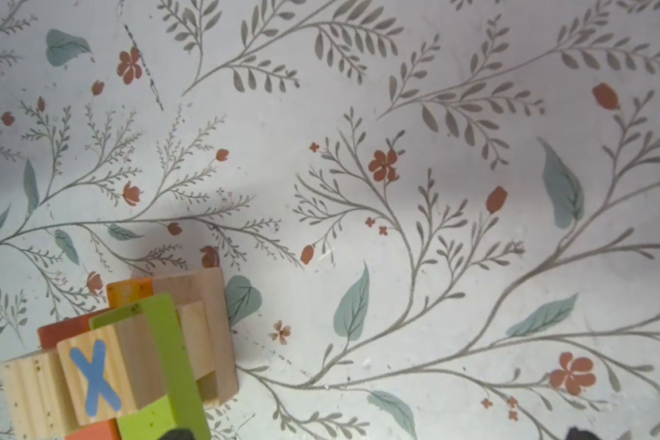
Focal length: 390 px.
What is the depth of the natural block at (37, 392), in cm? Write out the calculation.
Actual span ≈ 3.0 cm
Edges: (28, 355), (48, 438)
Span in the image = sqrt((48 - 28)^2 + (438 - 355)^2) = 85 px
Distance from the camera = focal length * actual span / span in the image = 390 * 3.0 / 85 = 13.8 cm
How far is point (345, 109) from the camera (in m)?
0.165
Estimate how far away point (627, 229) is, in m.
0.139
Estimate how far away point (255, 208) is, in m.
0.181
